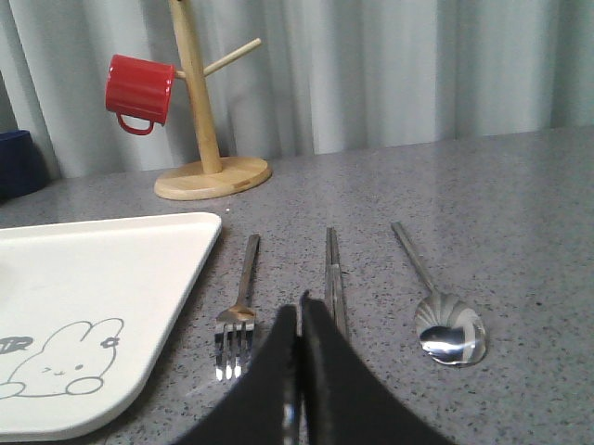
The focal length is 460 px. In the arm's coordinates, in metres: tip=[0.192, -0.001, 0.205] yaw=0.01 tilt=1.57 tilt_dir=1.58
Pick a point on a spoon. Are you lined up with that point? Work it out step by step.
Spoon: at (450, 329)
Where the gripper would land if lowered straight down: below the image
Error right in the image ~ 0.073 m
Error up in the image ~ 0.119 m
Image right, in the arm's axes = (cos(yaw), sin(yaw)) = (cos(0.01), sin(0.01)) = (1.000, 0.010)
Image up, in the arm's axes = (-sin(yaw), cos(yaw)) = (-0.010, 1.000)
Move = error right * image right + error up * image up = 0.073 * (1.000, 0.010) + 0.119 * (-0.010, 1.000) = (0.072, 0.120) m
Target = tip + move = (0.192, -0.001) + (0.072, 0.120) = (0.264, 0.119) m
Length of the move = sqrt(0.072**2 + 0.120**2) = 0.140 m
Lined up (within 0.02 m)? 0.140 >= 0.02, so no
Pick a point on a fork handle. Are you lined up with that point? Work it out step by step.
Fork handle: at (254, 238)
Where the gripper would land if lowered straight down: below the image
Error right in the image ~ -0.051 m
Error up in the image ~ 0.278 m
Image right, in the arm's axes = (cos(yaw), sin(yaw)) = (cos(0.01), sin(0.01)) = (1.000, 0.010)
Image up, in the arm's axes = (-sin(yaw), cos(yaw)) = (-0.010, 1.000)
Move = error right * image right + error up * image up = -0.051 * (1.000, 0.010) + 0.278 * (-0.010, 1.000) = (-0.054, 0.277) m
Target = tip + move = (0.192, -0.001) + (-0.054, 0.277) = (0.138, 0.276) m
Length of the move = sqrt((-0.054)**2 + 0.277**2) = 0.282 m
Lined up (within 0.02 m)? 0.282 >= 0.02, so no
